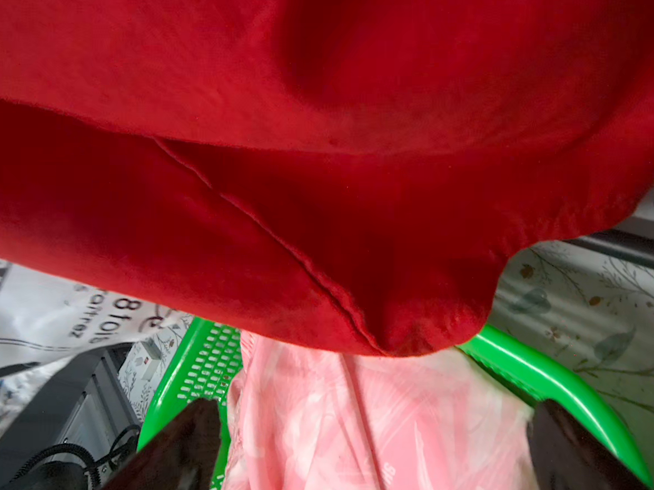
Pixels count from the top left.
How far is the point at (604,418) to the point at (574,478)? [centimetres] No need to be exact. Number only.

12

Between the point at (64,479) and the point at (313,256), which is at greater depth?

point at (64,479)

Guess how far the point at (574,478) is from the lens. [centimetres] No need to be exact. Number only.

8

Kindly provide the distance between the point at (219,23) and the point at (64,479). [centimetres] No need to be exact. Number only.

50

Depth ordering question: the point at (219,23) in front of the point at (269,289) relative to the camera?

Yes.

